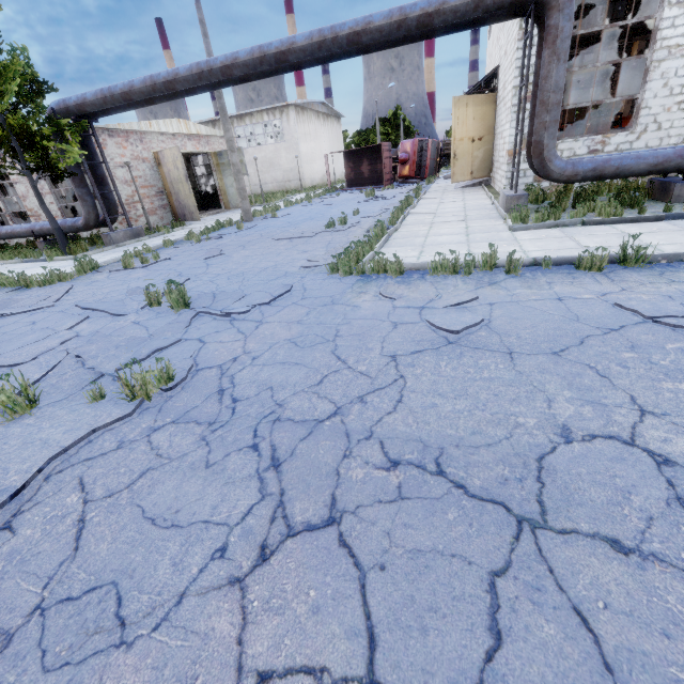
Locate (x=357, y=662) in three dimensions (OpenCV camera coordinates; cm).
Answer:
(7, 137, 146)

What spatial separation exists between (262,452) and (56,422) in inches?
88.4

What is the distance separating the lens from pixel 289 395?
3279mm

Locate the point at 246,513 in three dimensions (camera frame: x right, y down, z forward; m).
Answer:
(-0.61, 1.09, 2.18)

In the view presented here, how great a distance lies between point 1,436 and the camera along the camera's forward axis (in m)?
3.22

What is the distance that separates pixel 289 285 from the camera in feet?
20.2

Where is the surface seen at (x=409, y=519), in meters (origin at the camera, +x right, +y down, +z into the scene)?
(0.40, 1.04, 2.01)

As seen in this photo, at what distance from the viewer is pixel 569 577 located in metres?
1.64

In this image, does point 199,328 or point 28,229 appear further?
point 28,229

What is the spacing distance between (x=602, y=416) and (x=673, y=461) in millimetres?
474

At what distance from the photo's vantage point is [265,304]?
18.7ft

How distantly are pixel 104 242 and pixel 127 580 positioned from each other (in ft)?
55.3

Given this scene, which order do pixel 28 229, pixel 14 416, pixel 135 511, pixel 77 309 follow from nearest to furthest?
pixel 135 511 < pixel 14 416 < pixel 77 309 < pixel 28 229

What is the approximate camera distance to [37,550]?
212 centimetres

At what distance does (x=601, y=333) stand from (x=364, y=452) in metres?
2.92

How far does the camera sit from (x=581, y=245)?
6.57 m

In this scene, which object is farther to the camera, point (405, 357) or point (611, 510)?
point (405, 357)

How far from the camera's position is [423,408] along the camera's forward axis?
113 inches

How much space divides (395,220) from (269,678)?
11050mm

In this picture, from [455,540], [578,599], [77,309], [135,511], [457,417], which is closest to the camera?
[578,599]

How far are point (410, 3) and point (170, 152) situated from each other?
15.2m

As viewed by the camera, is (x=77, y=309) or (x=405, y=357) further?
(x=77, y=309)

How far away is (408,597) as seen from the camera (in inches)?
65.0
